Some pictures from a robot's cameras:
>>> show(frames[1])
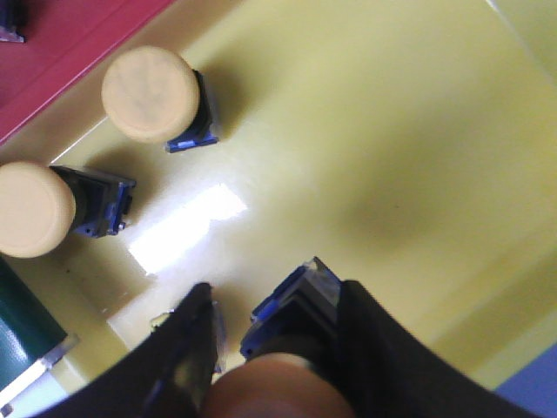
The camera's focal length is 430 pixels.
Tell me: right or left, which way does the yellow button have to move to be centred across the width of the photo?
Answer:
Right.
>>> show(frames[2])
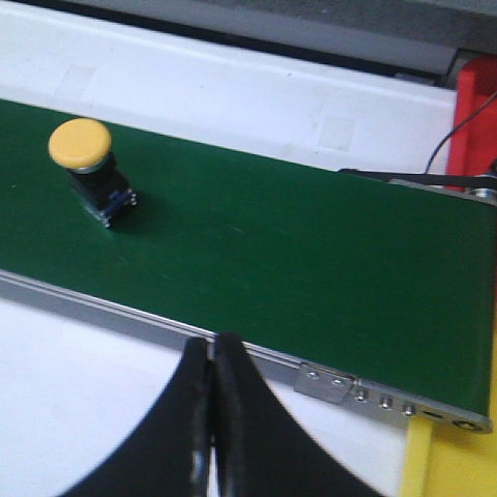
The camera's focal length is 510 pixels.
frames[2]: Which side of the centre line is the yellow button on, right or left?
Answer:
Left.
